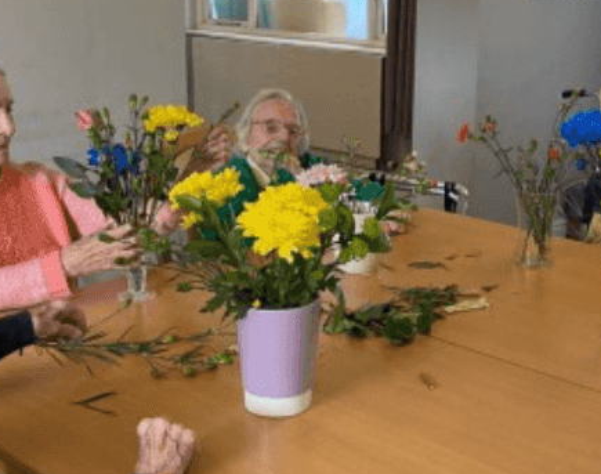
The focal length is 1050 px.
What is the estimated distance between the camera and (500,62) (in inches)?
205

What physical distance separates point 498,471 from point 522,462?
5cm

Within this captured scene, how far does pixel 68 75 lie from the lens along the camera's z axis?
11.6ft

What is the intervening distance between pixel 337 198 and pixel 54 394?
57 centimetres

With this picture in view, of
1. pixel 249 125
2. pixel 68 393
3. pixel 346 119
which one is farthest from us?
pixel 346 119

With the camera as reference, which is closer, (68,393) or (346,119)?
(68,393)

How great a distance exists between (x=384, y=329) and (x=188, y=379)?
0.37 m

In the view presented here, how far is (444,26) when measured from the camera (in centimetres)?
522

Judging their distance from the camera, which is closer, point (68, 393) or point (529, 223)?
point (68, 393)

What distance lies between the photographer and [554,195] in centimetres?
229

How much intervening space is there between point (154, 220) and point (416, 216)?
918 millimetres

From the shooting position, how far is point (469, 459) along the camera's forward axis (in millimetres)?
1461

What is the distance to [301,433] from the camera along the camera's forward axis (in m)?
1.55

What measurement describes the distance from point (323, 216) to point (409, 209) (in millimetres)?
977

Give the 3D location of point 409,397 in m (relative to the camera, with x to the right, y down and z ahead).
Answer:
(0.17, 0.25, 1.67)

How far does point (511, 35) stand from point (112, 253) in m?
3.70

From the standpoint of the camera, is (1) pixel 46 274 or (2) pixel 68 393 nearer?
(2) pixel 68 393

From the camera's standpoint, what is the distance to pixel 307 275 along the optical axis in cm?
150

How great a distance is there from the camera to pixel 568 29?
554 cm

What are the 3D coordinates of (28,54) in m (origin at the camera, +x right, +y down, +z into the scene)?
(-0.87, -0.59, 3.43)

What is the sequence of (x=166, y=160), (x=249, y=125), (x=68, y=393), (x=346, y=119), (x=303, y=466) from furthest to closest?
(x=346, y=119) → (x=249, y=125) → (x=166, y=160) → (x=68, y=393) → (x=303, y=466)

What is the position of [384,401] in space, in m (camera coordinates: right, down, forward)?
(0.13, 0.26, 1.66)

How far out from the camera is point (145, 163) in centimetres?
201
